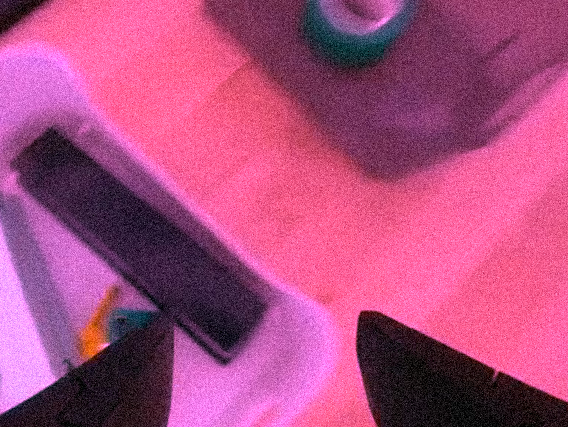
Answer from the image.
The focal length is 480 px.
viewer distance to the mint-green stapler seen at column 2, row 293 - 21 centimetres
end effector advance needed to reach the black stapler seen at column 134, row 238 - 11 centimetres
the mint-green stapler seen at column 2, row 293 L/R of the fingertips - left
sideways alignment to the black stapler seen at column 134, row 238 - left 5 centimetres
